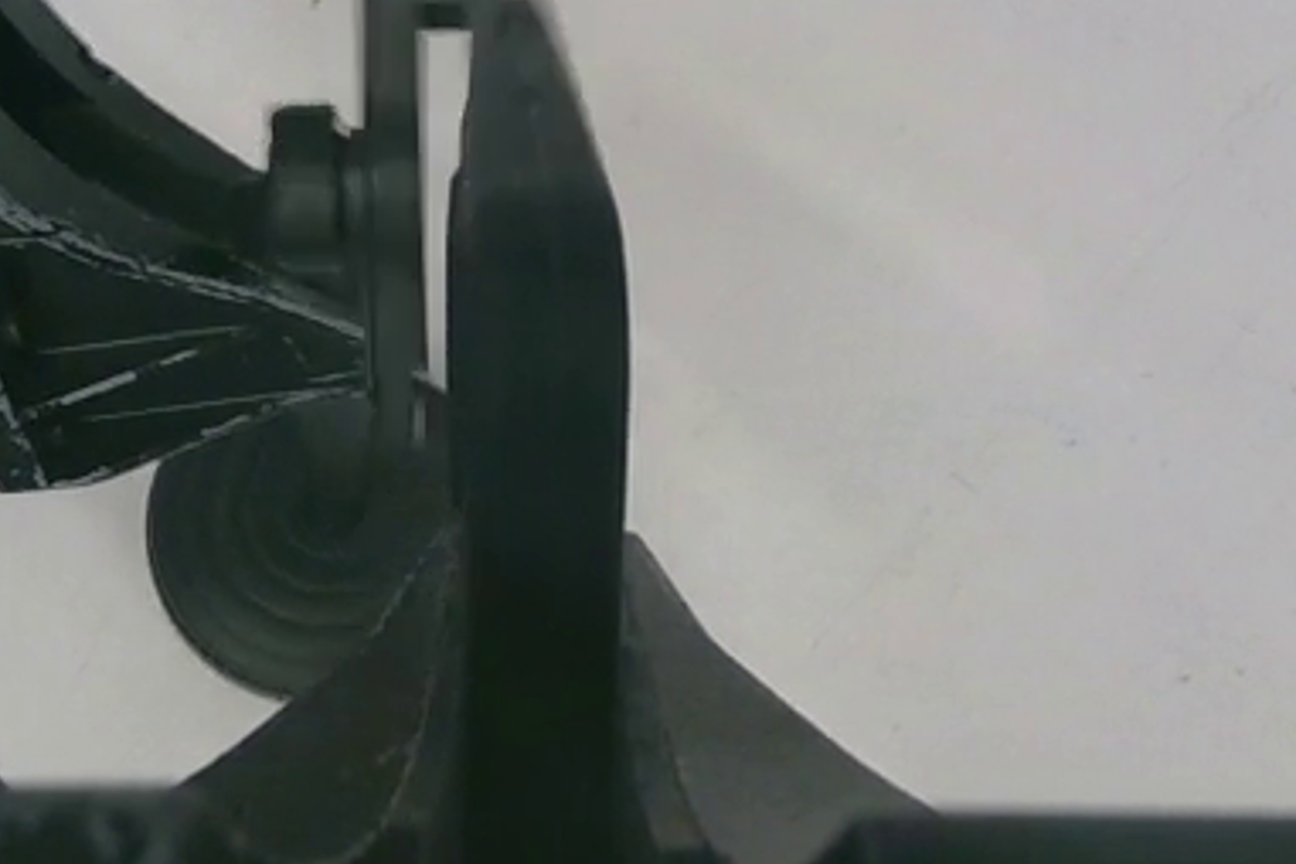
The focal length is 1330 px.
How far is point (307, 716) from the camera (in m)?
0.092
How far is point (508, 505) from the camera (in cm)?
10.1
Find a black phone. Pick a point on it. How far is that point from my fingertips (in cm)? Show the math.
Where the fingertips would meet: pixel (546, 559), depth ≈ 14.9 cm
Black phone: pixel (528, 386), depth ≈ 9.8 cm
Forward = object depth − fingertip depth = 9.8 − 14.9 = -5.1 cm
Right of the fingertips ≈ -0.1 cm
Down from the fingertips ≈ -1.9 cm
Distance = √(forward² + right² + down²) = √((-5.1)² + (-0.1)² + (-1.9)²) = 5.4 cm
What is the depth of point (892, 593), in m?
0.408
